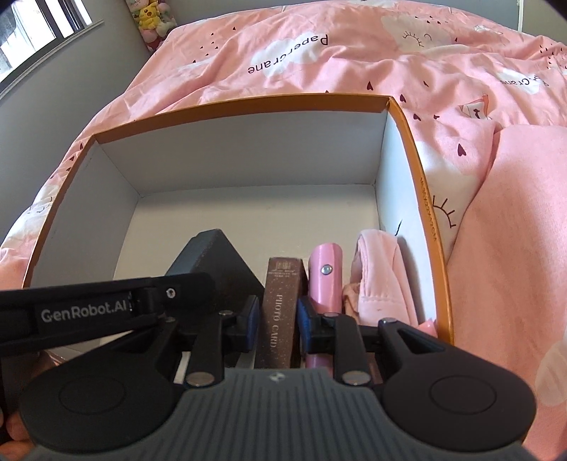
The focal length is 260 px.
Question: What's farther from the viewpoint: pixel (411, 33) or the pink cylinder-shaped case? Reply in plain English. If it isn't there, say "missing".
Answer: Looks like pixel (411, 33).

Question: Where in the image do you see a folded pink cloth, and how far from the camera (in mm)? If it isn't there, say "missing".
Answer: (381, 283), 140 mm

